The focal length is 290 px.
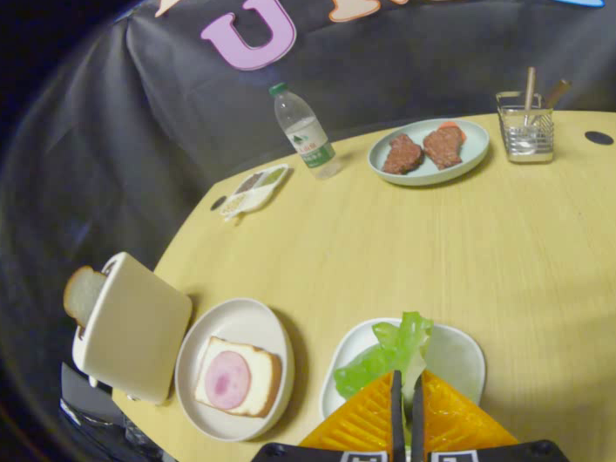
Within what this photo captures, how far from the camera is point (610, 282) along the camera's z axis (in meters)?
0.155

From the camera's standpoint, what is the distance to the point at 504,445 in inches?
1.97

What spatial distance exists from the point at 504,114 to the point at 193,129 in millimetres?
939

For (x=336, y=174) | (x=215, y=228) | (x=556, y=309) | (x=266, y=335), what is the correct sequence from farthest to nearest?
(x=215, y=228) > (x=336, y=174) > (x=266, y=335) > (x=556, y=309)

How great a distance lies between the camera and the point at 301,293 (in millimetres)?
371

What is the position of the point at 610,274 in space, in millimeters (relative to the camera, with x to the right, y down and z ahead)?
(291, 40, 160)

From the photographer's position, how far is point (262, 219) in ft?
1.906

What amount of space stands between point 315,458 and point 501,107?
0.506 m

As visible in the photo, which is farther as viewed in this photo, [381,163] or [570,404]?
[381,163]

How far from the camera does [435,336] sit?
0.712 feet

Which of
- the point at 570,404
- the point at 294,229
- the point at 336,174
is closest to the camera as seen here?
the point at 570,404

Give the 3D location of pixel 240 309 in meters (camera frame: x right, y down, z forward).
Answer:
(-0.098, 0.116, 0.377)

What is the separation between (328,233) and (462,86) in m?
0.536

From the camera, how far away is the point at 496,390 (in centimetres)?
16.1

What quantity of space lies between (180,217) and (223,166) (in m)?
0.261

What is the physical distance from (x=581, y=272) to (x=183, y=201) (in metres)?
1.138

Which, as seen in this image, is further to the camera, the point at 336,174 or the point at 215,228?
the point at 215,228

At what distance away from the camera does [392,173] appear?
0.452 metres

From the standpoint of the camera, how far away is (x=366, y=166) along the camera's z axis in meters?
0.551

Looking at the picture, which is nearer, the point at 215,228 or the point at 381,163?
the point at 381,163

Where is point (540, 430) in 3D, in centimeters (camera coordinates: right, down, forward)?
(16.2, 17.9, 11.1)

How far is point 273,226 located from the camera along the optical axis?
539mm

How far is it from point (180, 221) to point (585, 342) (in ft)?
3.773
